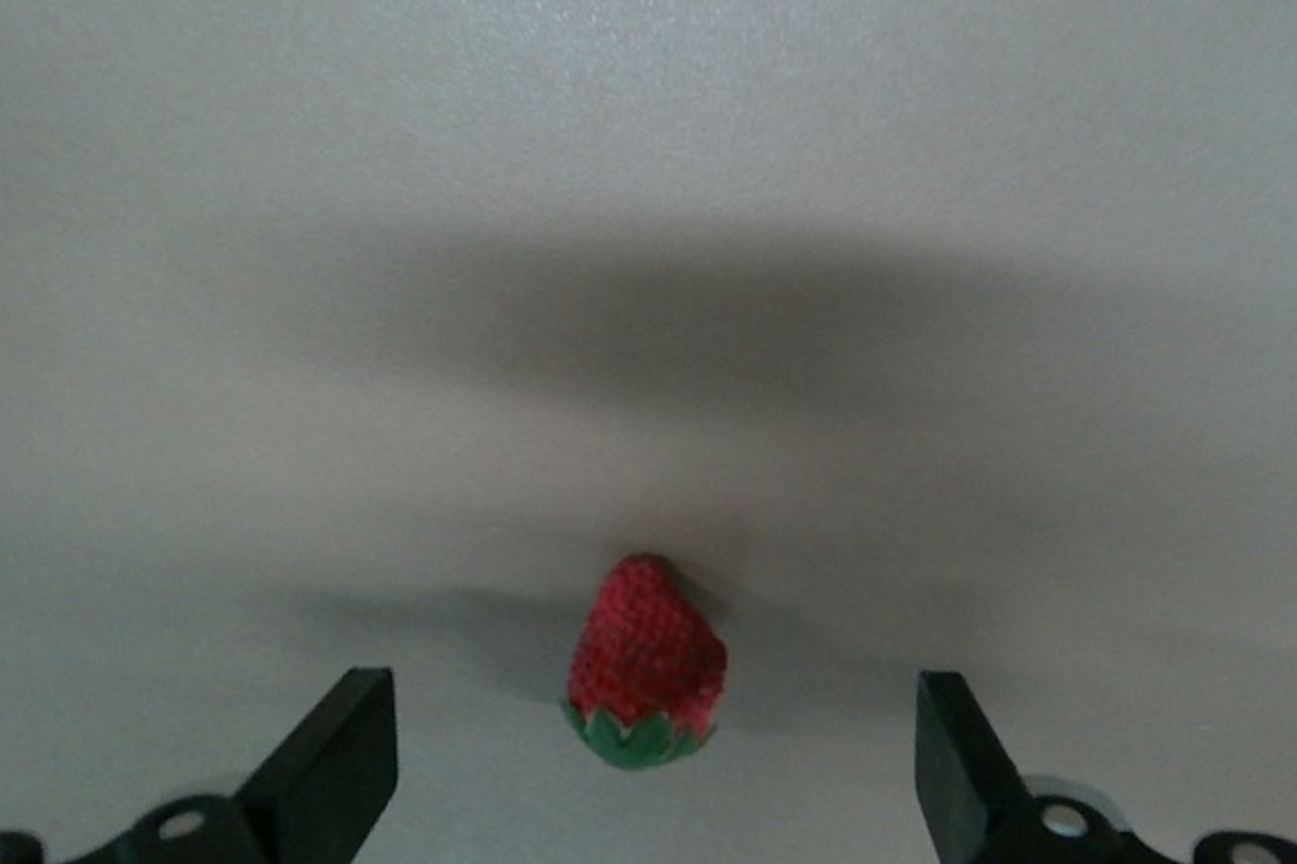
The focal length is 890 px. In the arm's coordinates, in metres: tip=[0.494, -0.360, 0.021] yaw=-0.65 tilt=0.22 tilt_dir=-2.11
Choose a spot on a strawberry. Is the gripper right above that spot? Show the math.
Strawberry: pixel (648, 666)
Where the gripper would land: (658, 688)
Offset right in the picture ≈ -0.002 m
Offset up in the picture ≈ 0.002 m
Picture right, in the arm's axes = (cos(yaw), sin(yaw)) = (cos(-0.65), sin(-0.65)) = (0.796, -0.605)
Picture up, in the arm's axes = (-sin(yaw), cos(yaw)) = (0.605, 0.796)
Move = offset right × picture right + offset up × picture up = -0.002 × (0.796, -0.605) + 0.002 × (0.605, 0.796) = (0.000, 0.003) m
New position = tip + move = (0.494, -0.360) + (0.000, 0.003) = (0.494, -0.357) m
Length of the move = √(0.000² + 0.003²) = 0.003 m
Lined up (within 0.02 m)? 0.003 < 0.02, so yes
